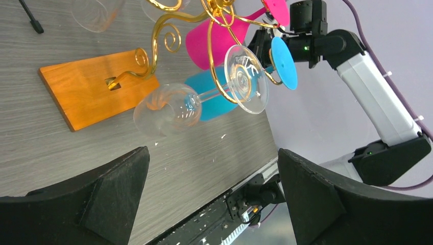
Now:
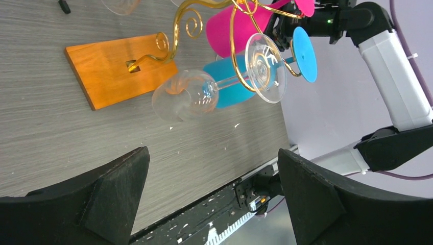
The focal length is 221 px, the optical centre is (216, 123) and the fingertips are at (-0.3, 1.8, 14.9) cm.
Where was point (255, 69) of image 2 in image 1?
[236, 80]
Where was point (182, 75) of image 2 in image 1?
[163, 90]
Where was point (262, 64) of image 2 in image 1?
[243, 75]
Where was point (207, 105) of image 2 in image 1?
[190, 118]
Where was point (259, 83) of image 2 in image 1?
[240, 95]
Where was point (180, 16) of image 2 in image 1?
[158, 31]
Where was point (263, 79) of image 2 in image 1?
[244, 90]
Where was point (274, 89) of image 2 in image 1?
[257, 99]
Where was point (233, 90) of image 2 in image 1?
[215, 102]
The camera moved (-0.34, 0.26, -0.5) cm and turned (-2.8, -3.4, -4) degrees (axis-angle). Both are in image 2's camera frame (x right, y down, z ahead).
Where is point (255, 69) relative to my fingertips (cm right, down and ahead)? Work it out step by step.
Match in image 1: (236, 80)
Lens distortion: small
With the camera's turn undone = (236, 80) rotated by (2.8, 3.4, 4) degrees = (253, 70)
Disparity in x = 253 - 255 = -2 px, too small to triangulate
Depth ~ 20.1 cm
Right of the camera = (x - centre x) * depth / focal length = (255 - 216) * 20.1 / 221 = 3.5 cm
Down from the camera = (y - centre y) * depth / focal length = (69 - 123) * 20.1 / 221 = -4.9 cm
From the fingertips = (right, down, depth) - fingertips = (3.5, -4.9, 20.1) - (-0.3, 1.8, 14.9) = (3.8, -6.7, 5.2) cm
Between the fingers? no
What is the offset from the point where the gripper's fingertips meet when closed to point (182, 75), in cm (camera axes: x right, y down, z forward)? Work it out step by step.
Match in image 1: (163, 90)
Lens distortion: small
With the camera's turn undone = (163, 90) rotated by (2.8, 3.4, 4) degrees = (179, 76)
Disparity in x = 179 - 182 = -3 px, too small to triangulate
Depth ~ 27.7 cm
Right of the camera = (x - centre x) * depth / focal length = (182 - 216) * 27.7 / 221 = -4.3 cm
Down from the camera = (y - centre y) * depth / focal length = (75 - 123) * 27.7 / 221 = -6.0 cm
From the fingertips = (right, down, depth) - fingertips = (-4.3, -6.0, 27.7) - (-0.3, 1.8, 14.9) = (-4.0, -7.8, 12.8) cm
Between the fingers? no
